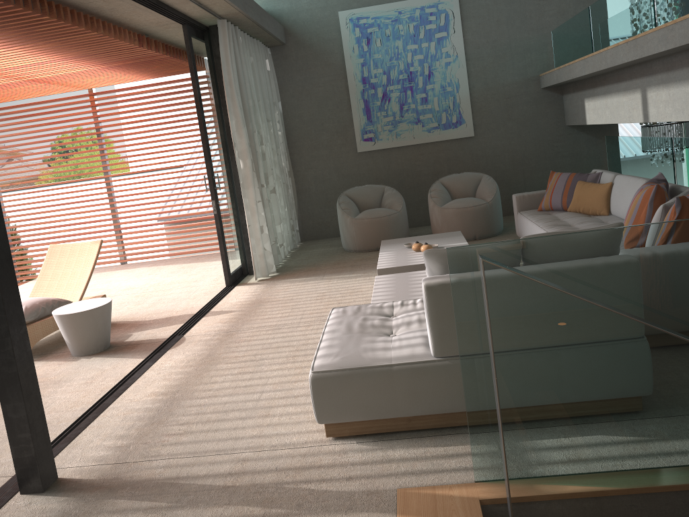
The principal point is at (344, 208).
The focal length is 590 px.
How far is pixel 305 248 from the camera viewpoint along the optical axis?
8447 millimetres

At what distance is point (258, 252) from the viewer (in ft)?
22.3

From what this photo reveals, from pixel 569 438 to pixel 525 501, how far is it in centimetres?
30

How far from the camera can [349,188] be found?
8963mm

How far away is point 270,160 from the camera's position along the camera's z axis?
7756mm

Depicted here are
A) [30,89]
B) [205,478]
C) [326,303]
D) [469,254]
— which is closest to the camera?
[469,254]

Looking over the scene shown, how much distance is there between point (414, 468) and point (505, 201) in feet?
21.8

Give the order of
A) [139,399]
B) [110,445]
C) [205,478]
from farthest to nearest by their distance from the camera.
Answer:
[139,399]
[110,445]
[205,478]

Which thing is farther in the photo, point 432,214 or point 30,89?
point 30,89

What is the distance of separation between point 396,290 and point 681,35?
109 inches

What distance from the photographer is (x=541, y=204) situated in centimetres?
629

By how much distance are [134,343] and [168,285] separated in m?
2.27

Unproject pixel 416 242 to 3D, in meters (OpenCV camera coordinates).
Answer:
(0.71, 0.33, 5.93)

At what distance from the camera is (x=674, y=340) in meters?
2.28

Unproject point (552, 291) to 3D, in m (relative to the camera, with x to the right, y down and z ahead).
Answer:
(0.80, 0.32, 2.30)

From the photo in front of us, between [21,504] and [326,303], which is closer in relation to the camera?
[21,504]

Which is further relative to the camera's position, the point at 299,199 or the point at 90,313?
the point at 299,199

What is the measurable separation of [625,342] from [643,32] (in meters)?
3.51

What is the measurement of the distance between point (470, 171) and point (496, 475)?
5939 millimetres

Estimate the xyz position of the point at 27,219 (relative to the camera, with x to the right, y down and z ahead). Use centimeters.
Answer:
(-510, 18, 957)

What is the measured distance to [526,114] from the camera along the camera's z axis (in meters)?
8.58

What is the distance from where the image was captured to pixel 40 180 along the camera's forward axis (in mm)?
9453

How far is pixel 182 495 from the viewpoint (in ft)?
8.66
